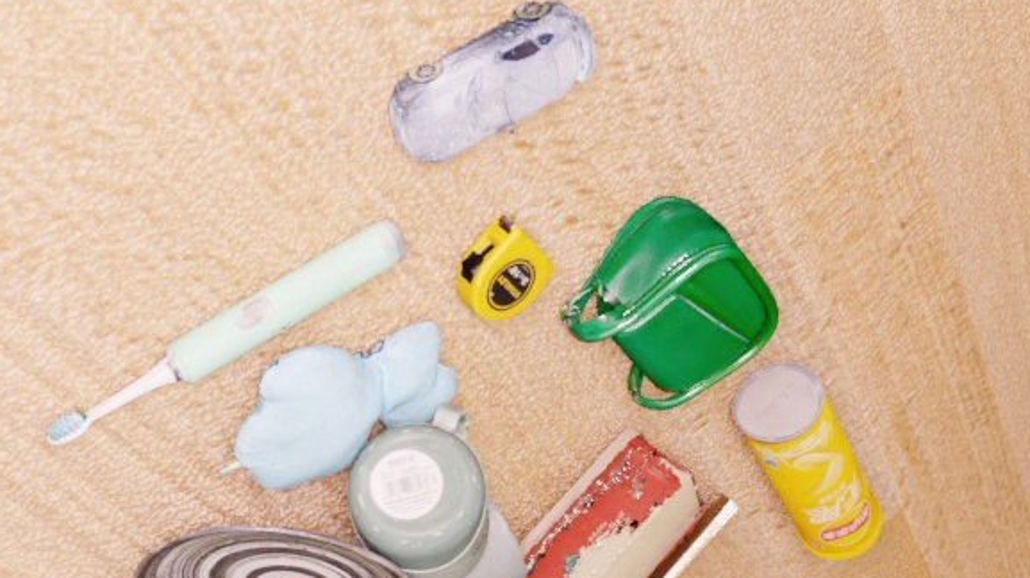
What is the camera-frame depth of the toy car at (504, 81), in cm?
88.6
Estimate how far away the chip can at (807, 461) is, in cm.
128.8
